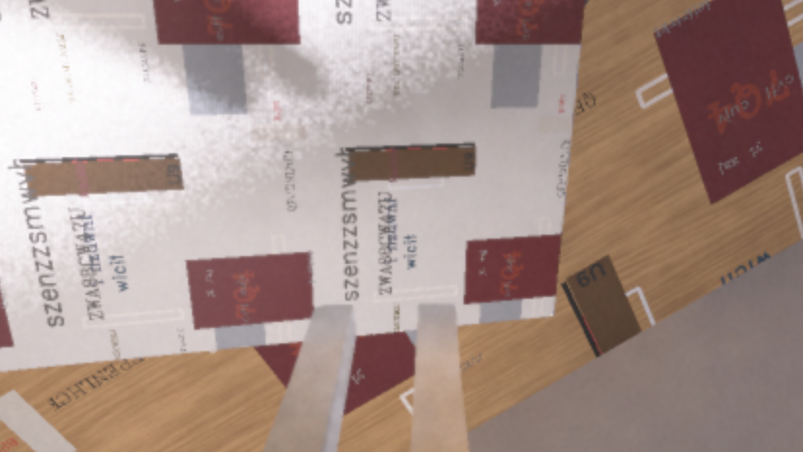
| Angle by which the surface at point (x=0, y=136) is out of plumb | 90 deg |
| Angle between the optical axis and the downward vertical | 25 deg |
